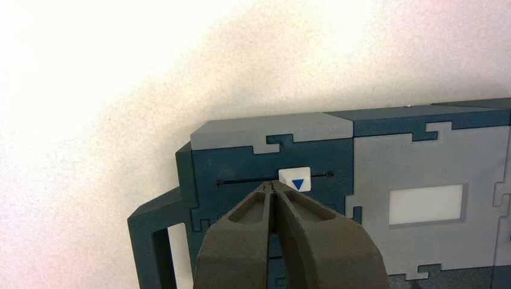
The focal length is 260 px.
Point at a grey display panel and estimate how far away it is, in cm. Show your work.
Location: (425, 205)
Opposite edges: (346, 200), (493, 201)
Apparent size = √((493 − 346)² + (201 − 200)²) = 147 px
True size ≈ 9.8 cm
Depth = focal length × true size / apparent size = 260 × 9.8 / 147 = 17.3 cm
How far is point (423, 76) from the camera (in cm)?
23.8
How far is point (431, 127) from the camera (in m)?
0.16
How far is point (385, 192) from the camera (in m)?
0.17
